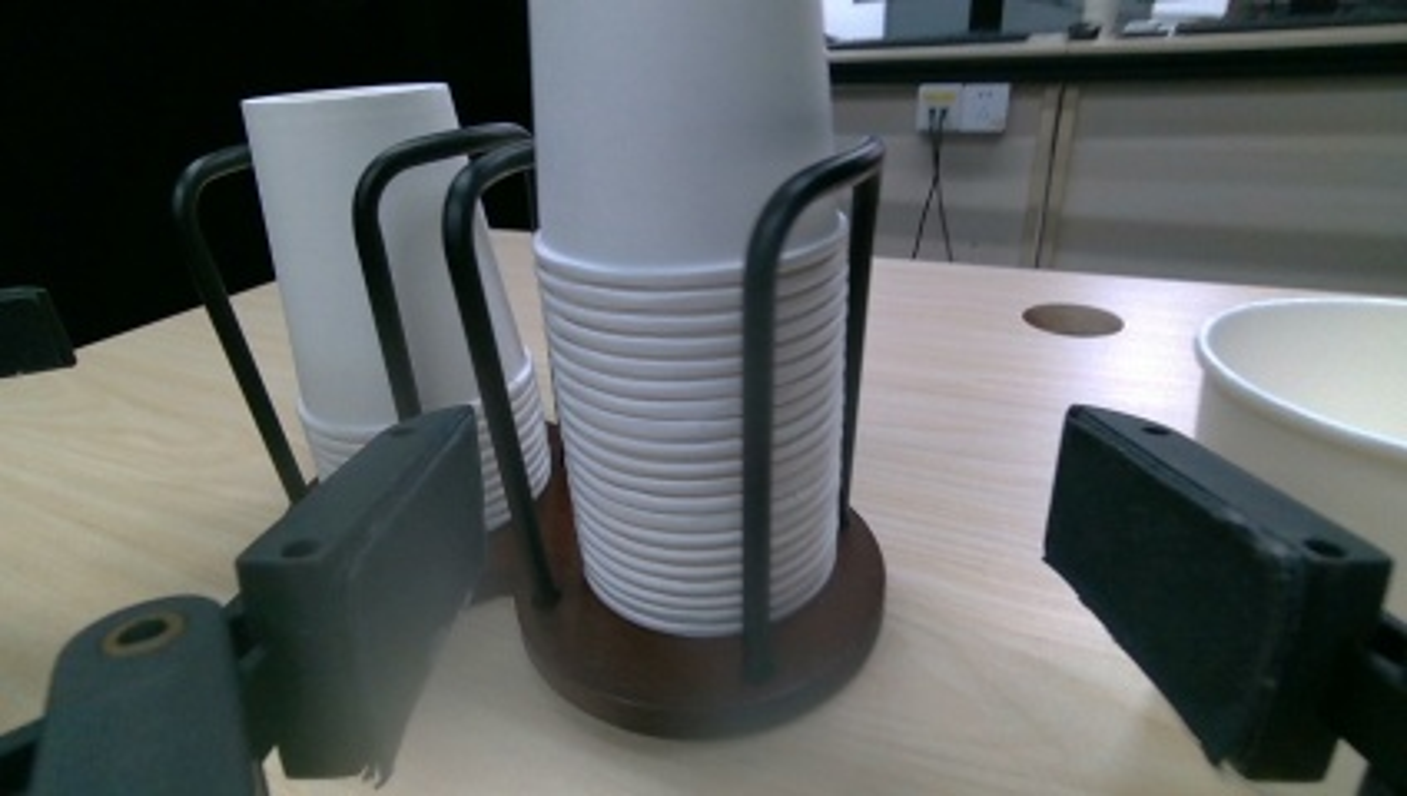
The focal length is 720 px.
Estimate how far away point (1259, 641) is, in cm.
6.5
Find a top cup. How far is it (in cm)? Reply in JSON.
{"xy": [681, 87], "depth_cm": 13.2}
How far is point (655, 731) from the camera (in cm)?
17.3
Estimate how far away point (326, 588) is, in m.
0.063
